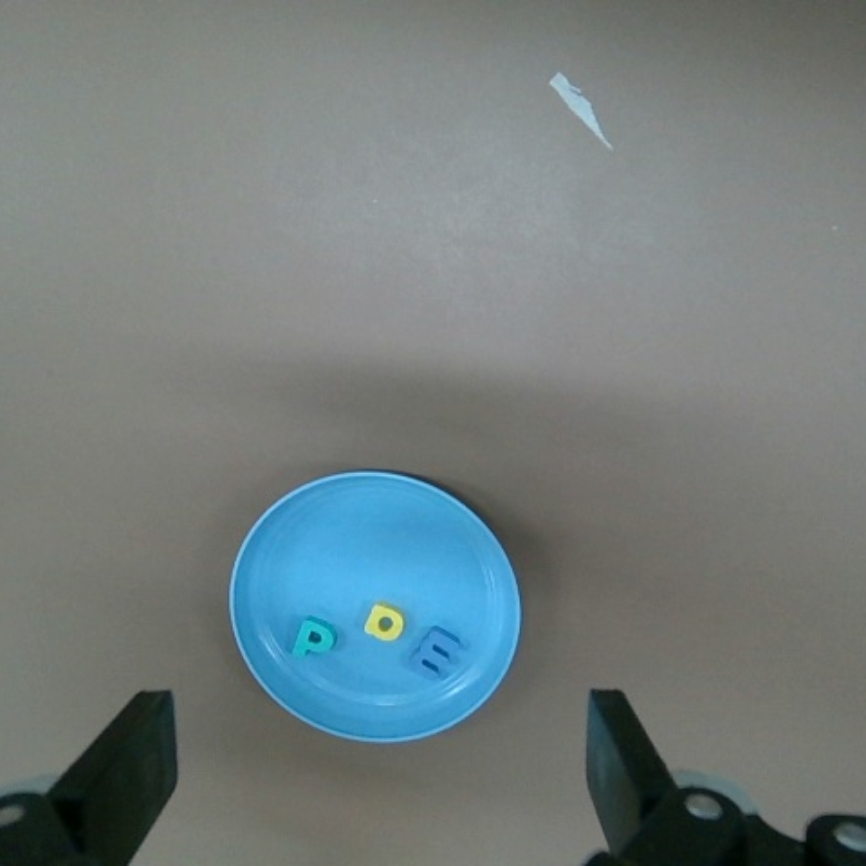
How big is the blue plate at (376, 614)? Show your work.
Real size ≈ 19.6 cm
Opposite edges: (273, 505), (476, 708)
Size in the image = √((476 − 273)² + (708 − 505)²) = 287 px
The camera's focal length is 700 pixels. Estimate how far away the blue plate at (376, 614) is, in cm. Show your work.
Depth = focal length × real size / size in the image = 700 × 19.6 / 287 = 47.8 cm
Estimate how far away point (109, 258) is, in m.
0.46
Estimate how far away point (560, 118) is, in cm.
42.2
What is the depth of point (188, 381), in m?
0.47
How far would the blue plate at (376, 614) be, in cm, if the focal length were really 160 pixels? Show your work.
Depth = focal length × real size / size in the image = 160 × 19.6 / 287 = 10.9 cm
